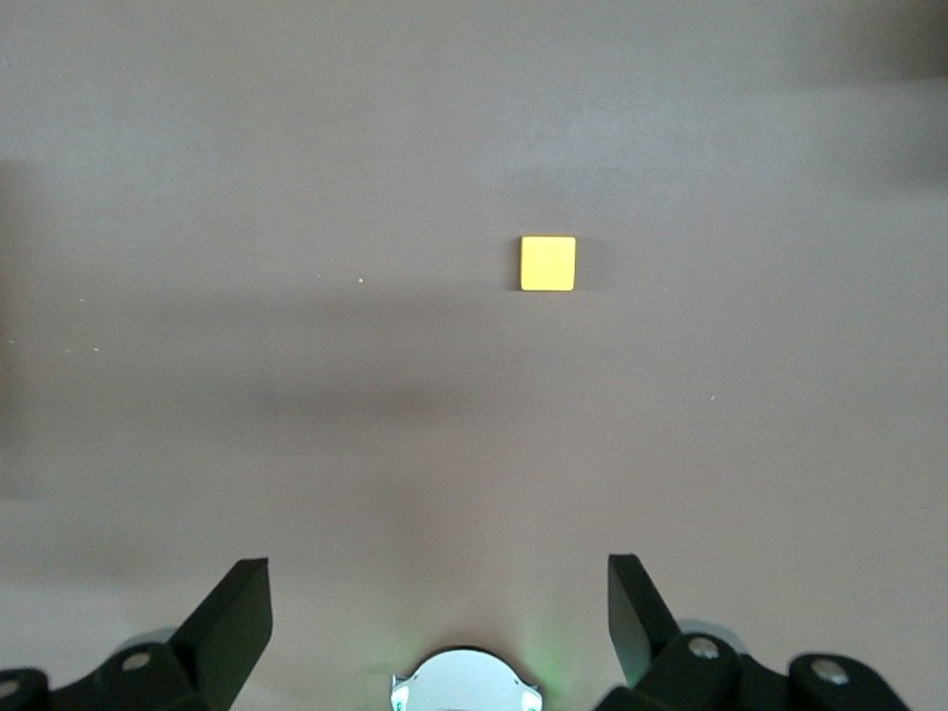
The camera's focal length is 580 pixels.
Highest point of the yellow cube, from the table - 39 millimetres.
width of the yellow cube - 51 millimetres.
